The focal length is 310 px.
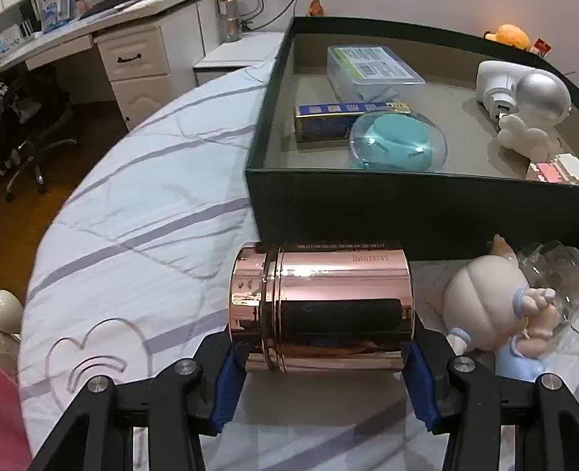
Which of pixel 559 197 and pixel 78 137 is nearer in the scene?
pixel 559 197

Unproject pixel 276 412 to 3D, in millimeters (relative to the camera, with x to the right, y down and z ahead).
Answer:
(-6, 66, 103)

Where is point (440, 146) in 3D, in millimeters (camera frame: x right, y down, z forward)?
(84, -50, 155)

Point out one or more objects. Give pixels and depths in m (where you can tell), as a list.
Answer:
- rose-gold tin [323,305]: 0.085 m
- teal dome [397,141]: 0.151 m
- clear case [371,70]
- dark box [429,217]: 0.113 m
- quilt [137,217]: 0.164 m

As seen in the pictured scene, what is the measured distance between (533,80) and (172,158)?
0.258 m

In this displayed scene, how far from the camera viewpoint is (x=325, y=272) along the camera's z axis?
89 mm

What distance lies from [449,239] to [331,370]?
0.256 feet

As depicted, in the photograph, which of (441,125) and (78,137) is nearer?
(441,125)

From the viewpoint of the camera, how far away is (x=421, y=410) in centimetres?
7.0

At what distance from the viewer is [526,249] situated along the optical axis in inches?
4.68

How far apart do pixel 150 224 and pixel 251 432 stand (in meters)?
0.117

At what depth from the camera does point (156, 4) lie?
68.6 centimetres

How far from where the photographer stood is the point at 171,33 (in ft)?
2.669

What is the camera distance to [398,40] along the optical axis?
0.802 feet

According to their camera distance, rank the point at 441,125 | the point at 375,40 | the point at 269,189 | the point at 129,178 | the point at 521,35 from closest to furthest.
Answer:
1. the point at 269,189
2. the point at 129,178
3. the point at 441,125
4. the point at 375,40
5. the point at 521,35

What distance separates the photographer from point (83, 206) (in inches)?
6.84

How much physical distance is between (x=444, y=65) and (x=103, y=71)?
6.572ft

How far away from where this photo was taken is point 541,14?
70.6 centimetres
